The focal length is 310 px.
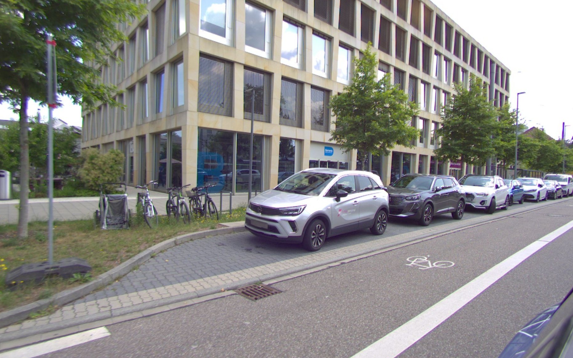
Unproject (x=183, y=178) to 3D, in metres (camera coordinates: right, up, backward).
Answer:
(-5.25, 0.05, -15.80)

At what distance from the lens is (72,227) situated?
7.76 metres

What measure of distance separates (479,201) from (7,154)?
64.6 ft

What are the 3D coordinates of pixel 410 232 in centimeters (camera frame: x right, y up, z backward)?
(333, -139, -858)

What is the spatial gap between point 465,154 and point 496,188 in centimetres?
1075

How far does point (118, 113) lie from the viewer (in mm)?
25674

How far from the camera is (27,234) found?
666 centimetres

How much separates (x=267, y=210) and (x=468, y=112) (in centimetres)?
2252

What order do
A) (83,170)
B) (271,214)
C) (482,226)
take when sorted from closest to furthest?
(271,214) → (482,226) → (83,170)

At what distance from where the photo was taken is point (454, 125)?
906 inches

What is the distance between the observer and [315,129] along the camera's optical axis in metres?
22.0

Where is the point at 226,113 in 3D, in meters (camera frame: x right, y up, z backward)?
(-3.34, 3.50, -17.27)

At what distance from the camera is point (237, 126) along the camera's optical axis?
57.1 feet

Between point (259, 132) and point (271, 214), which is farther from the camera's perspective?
point (259, 132)

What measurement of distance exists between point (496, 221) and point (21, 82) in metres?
14.2

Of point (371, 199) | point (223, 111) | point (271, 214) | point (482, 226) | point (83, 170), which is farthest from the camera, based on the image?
point (223, 111)

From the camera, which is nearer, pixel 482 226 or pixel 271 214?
pixel 271 214

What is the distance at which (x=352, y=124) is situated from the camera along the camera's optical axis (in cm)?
1485

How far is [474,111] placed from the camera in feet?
78.2

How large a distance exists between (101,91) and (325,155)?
17.4 metres

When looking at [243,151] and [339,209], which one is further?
[243,151]

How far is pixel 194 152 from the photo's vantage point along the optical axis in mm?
15762

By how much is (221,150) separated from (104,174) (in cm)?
980
